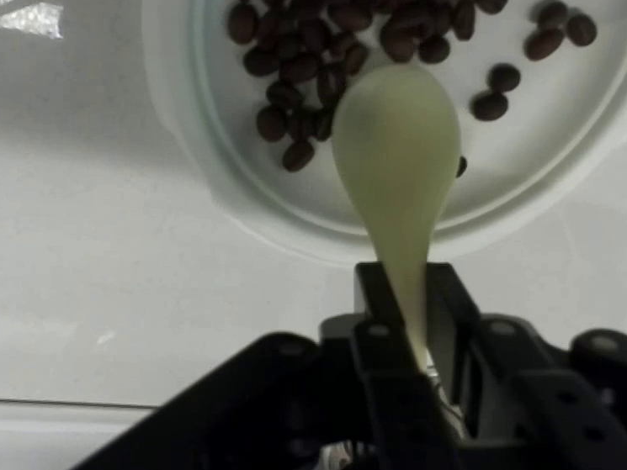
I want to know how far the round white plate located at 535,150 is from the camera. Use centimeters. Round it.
21cm
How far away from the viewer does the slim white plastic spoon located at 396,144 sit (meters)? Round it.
0.17m
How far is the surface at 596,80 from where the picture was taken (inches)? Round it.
8in
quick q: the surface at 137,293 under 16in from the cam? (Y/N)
Y
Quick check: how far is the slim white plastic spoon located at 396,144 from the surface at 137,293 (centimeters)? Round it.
10cm
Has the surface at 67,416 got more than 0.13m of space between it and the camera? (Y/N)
Y
